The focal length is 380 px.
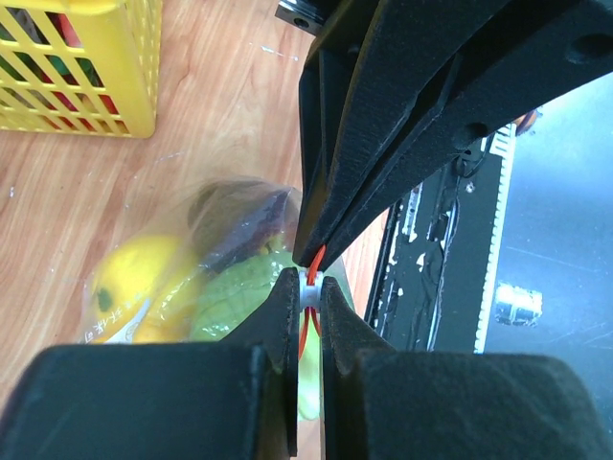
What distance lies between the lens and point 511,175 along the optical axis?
0.453 m

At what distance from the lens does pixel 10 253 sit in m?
0.327

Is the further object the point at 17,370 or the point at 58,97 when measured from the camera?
the point at 17,370

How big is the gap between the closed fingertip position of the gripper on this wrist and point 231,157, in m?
0.266

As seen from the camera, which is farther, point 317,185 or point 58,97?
point 58,97

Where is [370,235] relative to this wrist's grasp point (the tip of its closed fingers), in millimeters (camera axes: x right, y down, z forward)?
(63, -16, 255)

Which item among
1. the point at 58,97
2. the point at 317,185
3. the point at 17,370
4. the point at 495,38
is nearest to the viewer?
the point at 495,38

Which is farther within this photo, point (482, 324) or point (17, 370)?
point (482, 324)

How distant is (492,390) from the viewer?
0.032 meters

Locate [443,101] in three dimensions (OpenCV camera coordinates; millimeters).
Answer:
(32, -33, 92)

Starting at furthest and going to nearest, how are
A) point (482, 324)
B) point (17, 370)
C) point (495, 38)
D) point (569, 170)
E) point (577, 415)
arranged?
point (569, 170) > point (482, 324) > point (17, 370) > point (495, 38) > point (577, 415)

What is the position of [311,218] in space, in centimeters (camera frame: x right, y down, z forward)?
(0.0, -0.5, 13.4)

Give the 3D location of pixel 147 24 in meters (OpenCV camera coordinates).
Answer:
(-0.125, -0.158, 0.280)

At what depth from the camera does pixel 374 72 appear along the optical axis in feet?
0.282

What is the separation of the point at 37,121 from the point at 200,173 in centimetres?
13.9

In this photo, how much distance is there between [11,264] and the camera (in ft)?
1.070

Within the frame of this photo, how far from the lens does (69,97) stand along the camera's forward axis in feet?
0.861

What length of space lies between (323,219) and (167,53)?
0.355m

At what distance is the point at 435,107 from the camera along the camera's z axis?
0.304ft

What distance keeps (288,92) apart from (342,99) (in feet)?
0.997

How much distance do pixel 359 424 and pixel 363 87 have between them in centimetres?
7.7

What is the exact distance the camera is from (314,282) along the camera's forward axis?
0.428 ft

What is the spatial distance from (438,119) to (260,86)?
0.345 metres

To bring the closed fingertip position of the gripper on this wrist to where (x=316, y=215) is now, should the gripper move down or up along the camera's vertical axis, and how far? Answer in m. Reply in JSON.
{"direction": "up", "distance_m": 0.025}

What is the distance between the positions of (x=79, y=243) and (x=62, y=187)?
0.184 feet

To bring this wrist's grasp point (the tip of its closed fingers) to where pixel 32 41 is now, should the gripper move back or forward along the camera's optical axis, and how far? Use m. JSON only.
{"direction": "forward", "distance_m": 0.047}

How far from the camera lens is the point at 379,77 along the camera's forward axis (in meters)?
0.087
